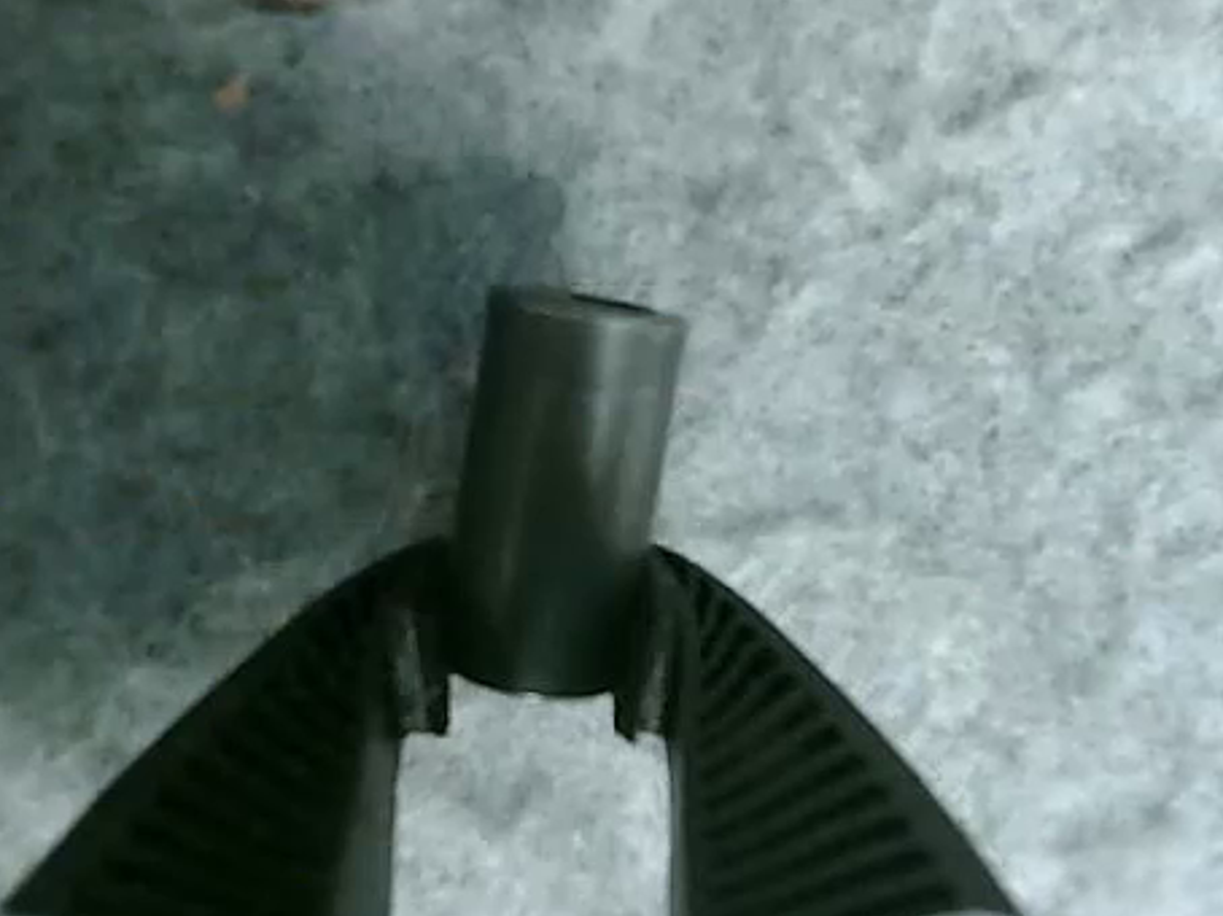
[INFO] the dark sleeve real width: 0.7 in
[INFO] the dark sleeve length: 1.5 in
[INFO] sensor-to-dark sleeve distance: 4.4 in
